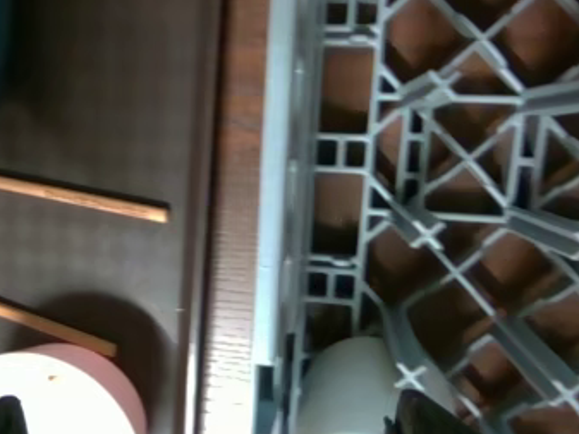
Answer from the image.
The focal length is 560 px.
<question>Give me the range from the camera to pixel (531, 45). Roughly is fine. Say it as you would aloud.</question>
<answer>twenty-eight centimetres</answer>
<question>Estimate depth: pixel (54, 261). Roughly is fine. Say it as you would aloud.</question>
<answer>thirty-two centimetres</answer>
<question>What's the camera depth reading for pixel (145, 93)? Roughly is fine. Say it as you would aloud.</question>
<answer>thirty centimetres</answer>
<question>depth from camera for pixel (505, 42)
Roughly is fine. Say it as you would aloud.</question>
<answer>twenty-eight centimetres</answer>
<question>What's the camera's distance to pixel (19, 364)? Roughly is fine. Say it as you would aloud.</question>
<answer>thirty centimetres</answer>
